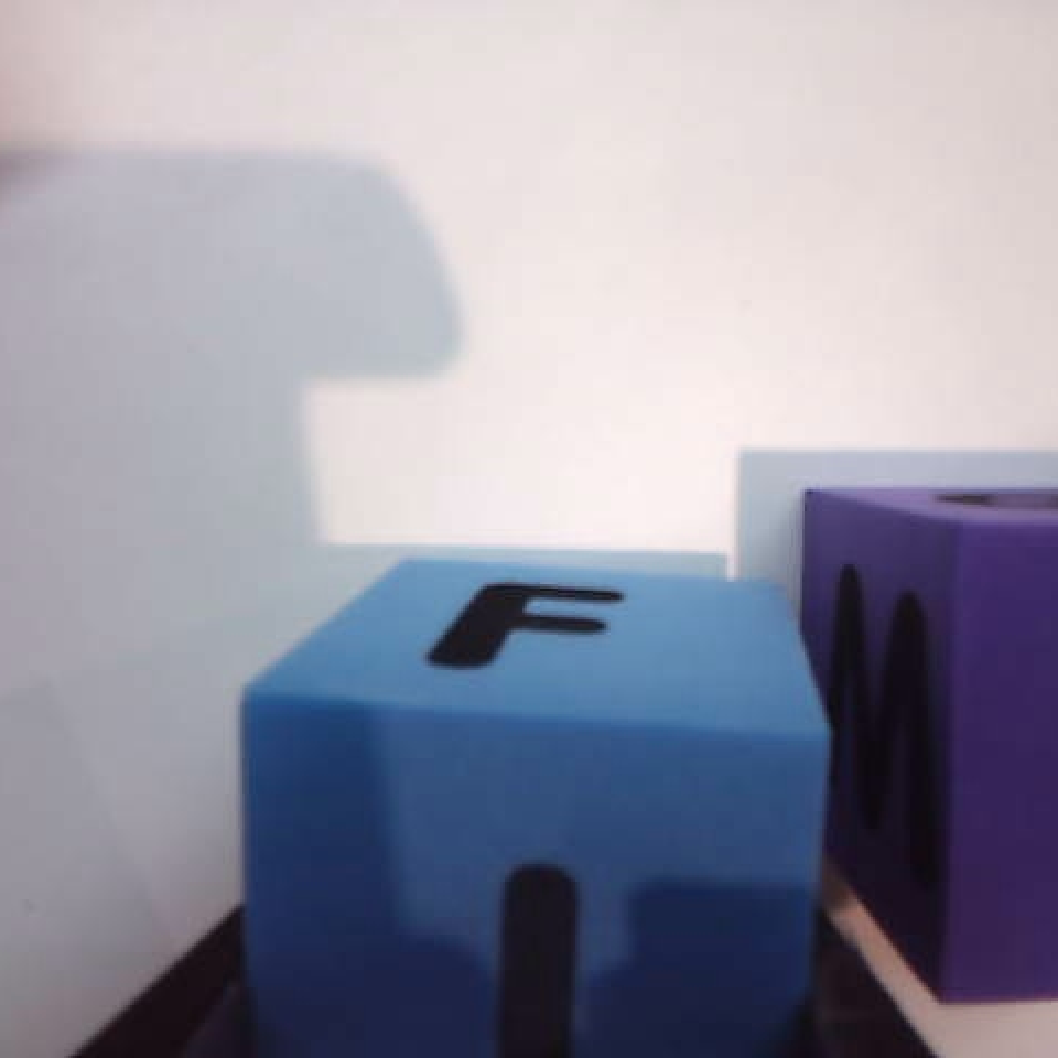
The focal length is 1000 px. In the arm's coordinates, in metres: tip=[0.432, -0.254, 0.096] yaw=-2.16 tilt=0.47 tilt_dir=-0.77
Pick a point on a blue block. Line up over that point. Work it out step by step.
Blue block: at (534, 787)
Where the gripper would land: (531, 932)
Error right in the image ≈ 0.001 m
Error up in the image ≈ 0.017 m
Image right, in the arm's axes = (cos(yaw), sin(yaw)) = (cos(-2.16), sin(-2.16)) = (-0.556, -0.831)
Image up, in the arm's axes = (-sin(yaw), cos(yaw)) = (0.831, -0.556)
Move = error right × image right + error up × image up = 0.001 × (-0.556, -0.831) + 0.017 × (0.831, -0.556) = (0.014, -0.010) m
Goal = tip + move = (0.432, -0.254) + (0.014, -0.010) = (0.446, -0.264) m
Length of the move = √(0.014² + (-0.010)²) = 0.017 m
Lined up to begin with (within 0.02 m)? 0.017 < 0.02, so yes
